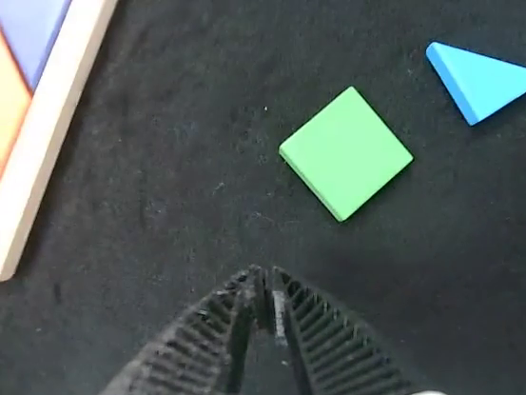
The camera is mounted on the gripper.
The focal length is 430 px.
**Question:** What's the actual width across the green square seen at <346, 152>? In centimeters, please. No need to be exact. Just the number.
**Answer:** 4

